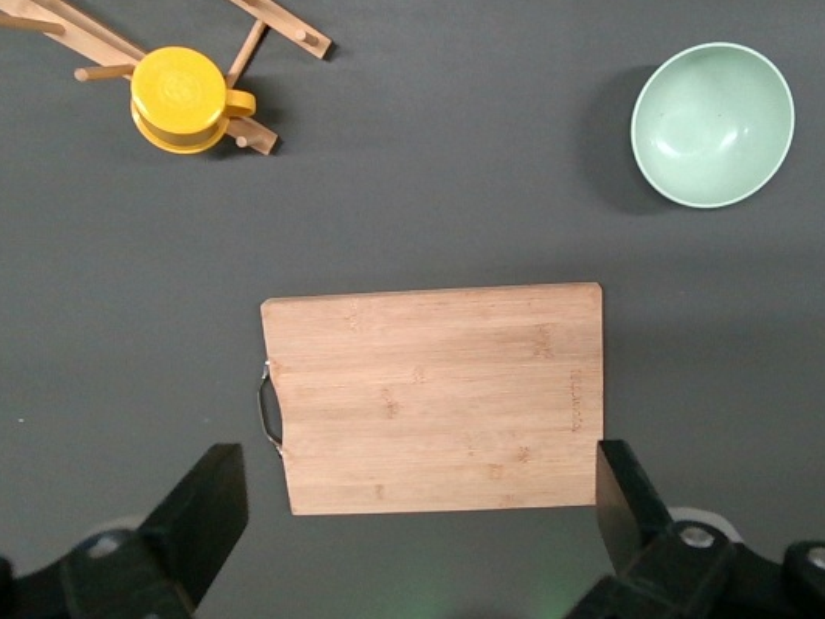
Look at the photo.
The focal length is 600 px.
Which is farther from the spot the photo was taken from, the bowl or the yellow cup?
The bowl

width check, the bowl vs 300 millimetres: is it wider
No

